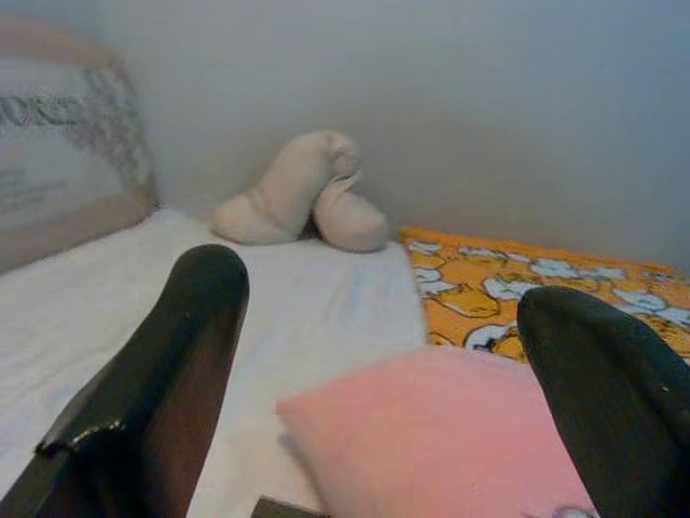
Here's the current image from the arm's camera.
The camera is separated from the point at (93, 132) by 1.100 m.
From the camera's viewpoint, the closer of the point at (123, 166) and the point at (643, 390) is the point at (643, 390).
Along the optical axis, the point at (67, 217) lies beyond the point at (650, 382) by 0.926 m.
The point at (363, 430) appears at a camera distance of 0.335 m.
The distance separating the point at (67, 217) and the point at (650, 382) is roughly 1.154 m.
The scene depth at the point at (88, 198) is 1.068 m.
